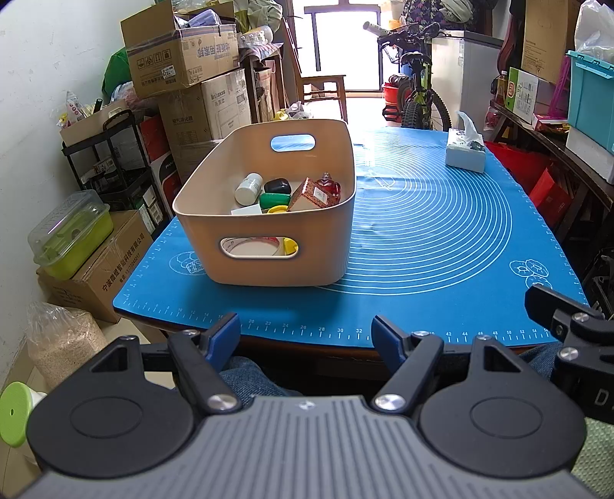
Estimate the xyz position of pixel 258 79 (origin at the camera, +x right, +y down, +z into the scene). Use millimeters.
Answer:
(-299, -1050, 1498)

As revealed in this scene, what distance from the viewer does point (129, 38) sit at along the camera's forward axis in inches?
27.42

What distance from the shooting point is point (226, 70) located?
106.8 centimetres

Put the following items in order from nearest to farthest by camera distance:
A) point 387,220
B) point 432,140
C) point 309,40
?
point 387,220 → point 432,140 → point 309,40

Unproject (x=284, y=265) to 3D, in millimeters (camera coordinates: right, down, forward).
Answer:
(-25, 15, 313)

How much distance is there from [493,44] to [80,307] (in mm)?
2342

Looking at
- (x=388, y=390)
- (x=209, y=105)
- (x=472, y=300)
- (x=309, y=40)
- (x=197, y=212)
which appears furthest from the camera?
(x=309, y=40)

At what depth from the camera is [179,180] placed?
1.288 meters

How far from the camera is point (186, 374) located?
6.9 cm

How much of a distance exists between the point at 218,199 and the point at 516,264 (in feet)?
1.493

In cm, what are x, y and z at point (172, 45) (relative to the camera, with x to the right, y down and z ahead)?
(-47.8, -72.9, 73.3)

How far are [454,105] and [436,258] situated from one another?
1600 mm

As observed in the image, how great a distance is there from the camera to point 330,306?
12.60 inches

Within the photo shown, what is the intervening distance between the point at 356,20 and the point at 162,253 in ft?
10.935

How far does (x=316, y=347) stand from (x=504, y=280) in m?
0.261

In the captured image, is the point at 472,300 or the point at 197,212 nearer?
the point at 472,300

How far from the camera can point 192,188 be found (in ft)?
1.110

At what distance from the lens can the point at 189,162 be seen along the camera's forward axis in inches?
45.96

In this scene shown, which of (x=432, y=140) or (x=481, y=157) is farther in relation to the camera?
(x=432, y=140)

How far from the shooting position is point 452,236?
1.280ft

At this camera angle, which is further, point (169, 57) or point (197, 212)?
point (169, 57)

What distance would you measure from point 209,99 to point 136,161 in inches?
17.12

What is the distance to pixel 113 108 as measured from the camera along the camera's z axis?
2.649ft
